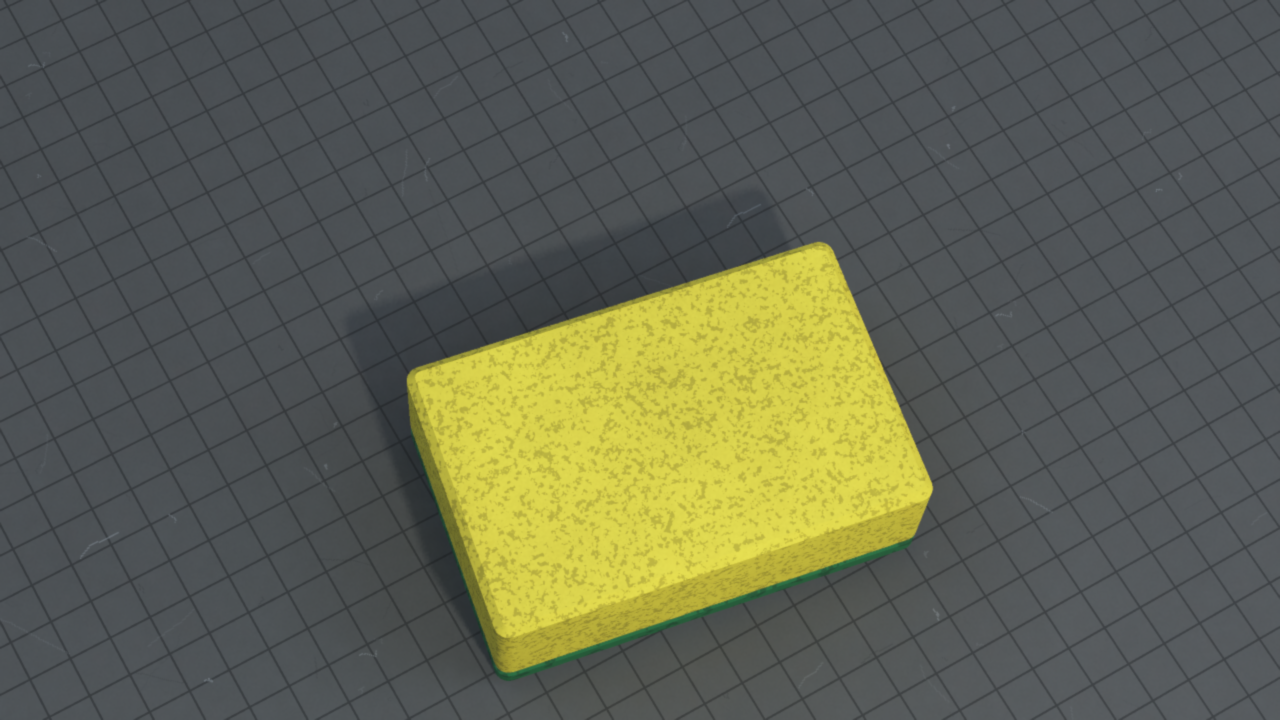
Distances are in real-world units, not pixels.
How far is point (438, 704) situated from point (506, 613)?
4.2cm

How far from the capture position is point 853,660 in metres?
0.68

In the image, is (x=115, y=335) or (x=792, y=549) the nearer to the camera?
(x=792, y=549)

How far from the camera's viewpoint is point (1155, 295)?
71.6cm

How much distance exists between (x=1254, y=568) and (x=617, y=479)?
16.2cm

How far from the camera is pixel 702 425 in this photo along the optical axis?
65.7cm

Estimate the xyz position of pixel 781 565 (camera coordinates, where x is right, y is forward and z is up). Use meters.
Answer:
(0.033, 0.661, -0.048)

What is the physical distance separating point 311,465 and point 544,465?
0.07 m

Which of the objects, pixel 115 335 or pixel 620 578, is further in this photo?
pixel 115 335

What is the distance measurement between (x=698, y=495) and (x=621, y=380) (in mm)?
33

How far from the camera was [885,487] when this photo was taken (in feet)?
2.14

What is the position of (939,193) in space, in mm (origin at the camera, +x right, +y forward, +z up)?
(77, 725, 43)

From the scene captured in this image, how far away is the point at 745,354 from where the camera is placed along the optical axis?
2.178ft

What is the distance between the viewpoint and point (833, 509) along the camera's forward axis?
0.65 m

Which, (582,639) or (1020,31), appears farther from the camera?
(1020,31)

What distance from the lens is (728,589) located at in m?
0.66

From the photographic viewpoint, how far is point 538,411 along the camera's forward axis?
0.66m

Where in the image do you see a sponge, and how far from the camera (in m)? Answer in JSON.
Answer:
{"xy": [665, 459], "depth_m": 0.653}
